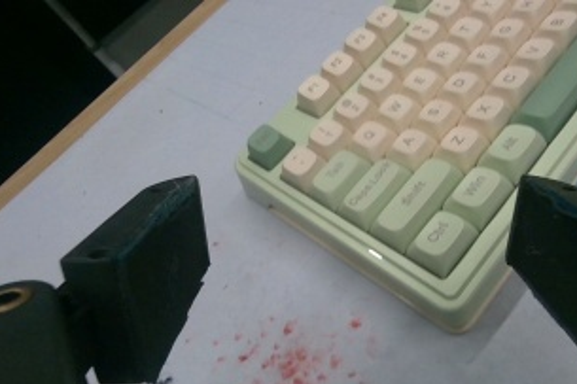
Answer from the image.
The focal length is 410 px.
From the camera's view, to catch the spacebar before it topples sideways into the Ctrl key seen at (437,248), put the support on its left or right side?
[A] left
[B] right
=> [A]
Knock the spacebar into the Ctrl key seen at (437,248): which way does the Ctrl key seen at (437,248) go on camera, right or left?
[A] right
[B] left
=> [B]
